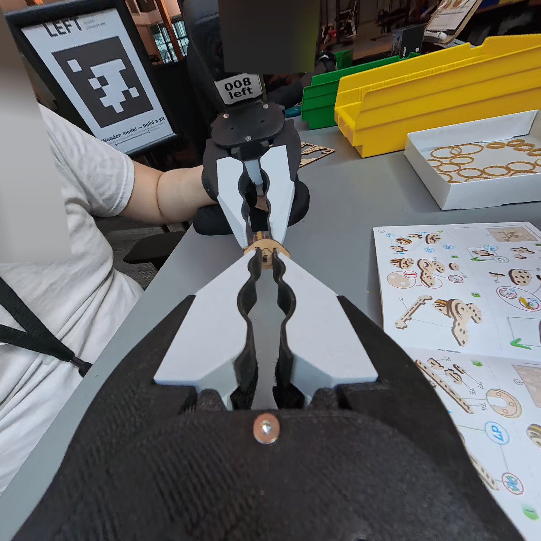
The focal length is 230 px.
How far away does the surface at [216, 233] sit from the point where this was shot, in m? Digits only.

0.340

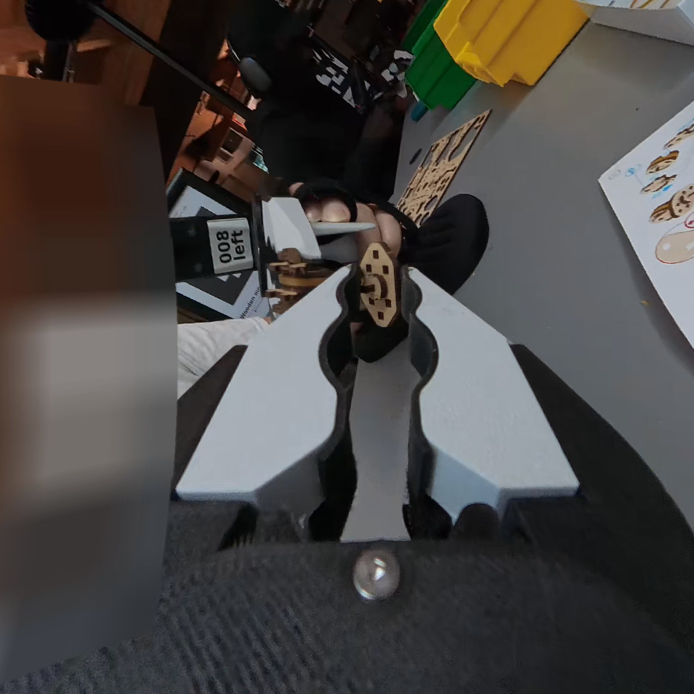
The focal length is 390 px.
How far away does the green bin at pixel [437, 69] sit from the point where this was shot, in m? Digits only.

0.574

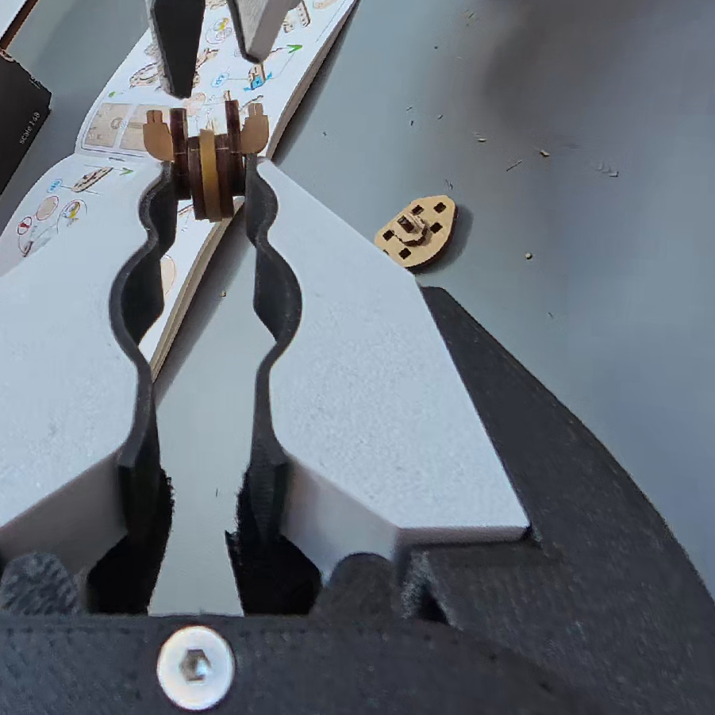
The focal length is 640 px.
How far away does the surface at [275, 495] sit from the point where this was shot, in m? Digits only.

0.077

